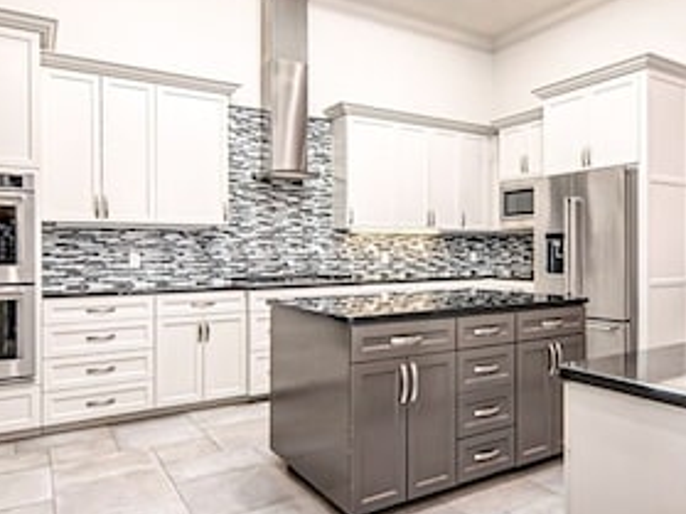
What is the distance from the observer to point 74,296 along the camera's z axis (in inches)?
154

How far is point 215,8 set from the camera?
4765 mm

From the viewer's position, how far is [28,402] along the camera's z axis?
3695 mm

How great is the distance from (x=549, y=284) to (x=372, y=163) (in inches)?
74.0

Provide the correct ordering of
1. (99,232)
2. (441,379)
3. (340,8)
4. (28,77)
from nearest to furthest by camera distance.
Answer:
1. (441,379)
2. (28,77)
3. (99,232)
4. (340,8)

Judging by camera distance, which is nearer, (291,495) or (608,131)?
(291,495)

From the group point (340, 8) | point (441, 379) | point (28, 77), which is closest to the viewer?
point (441, 379)

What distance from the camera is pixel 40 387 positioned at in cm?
376

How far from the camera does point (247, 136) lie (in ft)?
16.0

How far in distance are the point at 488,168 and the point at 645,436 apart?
483 centimetres

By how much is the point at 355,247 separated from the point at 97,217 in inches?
86.4

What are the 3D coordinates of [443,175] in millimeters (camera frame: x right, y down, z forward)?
(1013, -767, 5447)

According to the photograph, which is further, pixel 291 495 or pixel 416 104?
pixel 416 104

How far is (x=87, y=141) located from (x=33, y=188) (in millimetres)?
640

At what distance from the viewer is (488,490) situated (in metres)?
2.72

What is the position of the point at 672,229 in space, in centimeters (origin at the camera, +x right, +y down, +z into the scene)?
(240, -19, 389)

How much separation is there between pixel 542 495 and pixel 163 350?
2.65 metres

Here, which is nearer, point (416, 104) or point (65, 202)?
point (65, 202)

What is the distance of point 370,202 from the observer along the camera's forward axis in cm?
512

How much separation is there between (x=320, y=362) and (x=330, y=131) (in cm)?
306

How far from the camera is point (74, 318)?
12.8 feet

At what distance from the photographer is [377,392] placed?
245 centimetres

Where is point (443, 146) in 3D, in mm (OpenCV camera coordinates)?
(1013, -1048, 5454)
